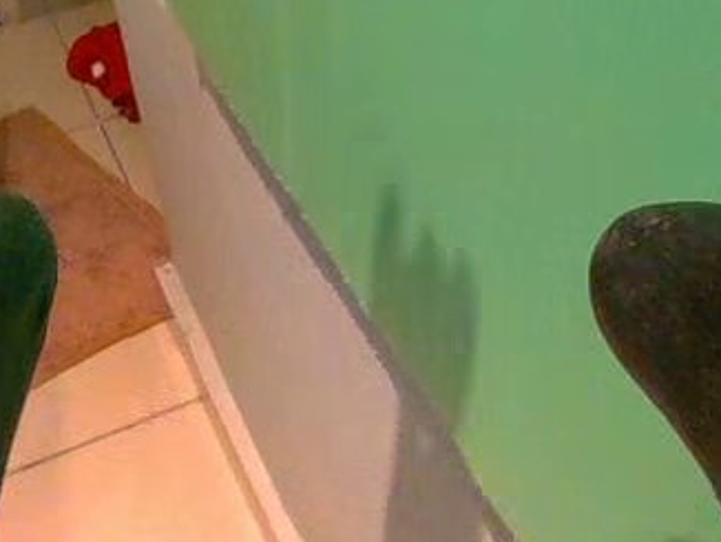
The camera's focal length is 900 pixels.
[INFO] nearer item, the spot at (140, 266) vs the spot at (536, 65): the spot at (536, 65)
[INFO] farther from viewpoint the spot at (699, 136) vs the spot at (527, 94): the spot at (527, 94)
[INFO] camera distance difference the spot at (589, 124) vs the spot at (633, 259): 2.6 inches
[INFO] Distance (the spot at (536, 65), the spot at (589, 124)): 0.7 inches
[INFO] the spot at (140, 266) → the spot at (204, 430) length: 8.3 inches
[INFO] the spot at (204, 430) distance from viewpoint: 35.0 inches
